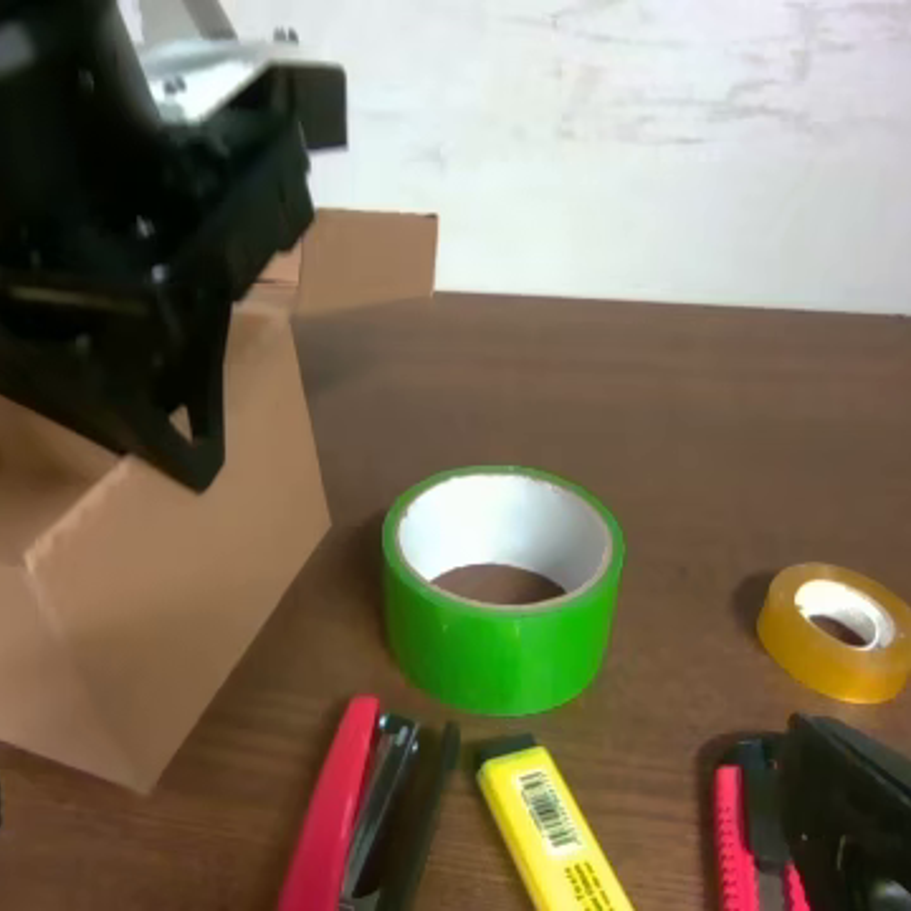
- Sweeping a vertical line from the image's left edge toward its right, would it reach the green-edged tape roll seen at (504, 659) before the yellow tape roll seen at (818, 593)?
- Yes
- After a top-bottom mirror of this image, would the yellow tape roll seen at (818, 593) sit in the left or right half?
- Right
